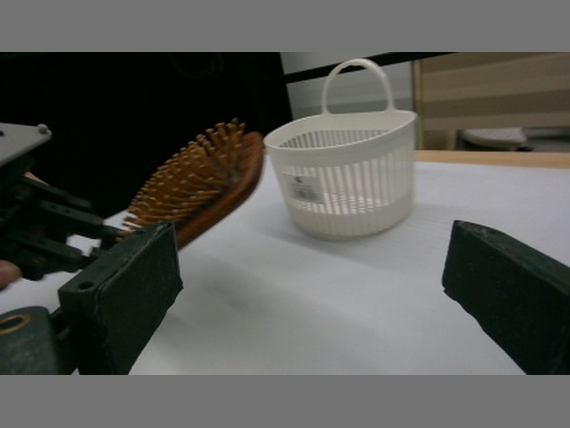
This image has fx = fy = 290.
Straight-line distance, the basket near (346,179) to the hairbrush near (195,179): 5 inches.
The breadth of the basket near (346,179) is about 6 inches.
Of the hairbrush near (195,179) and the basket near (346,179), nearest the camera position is the hairbrush.
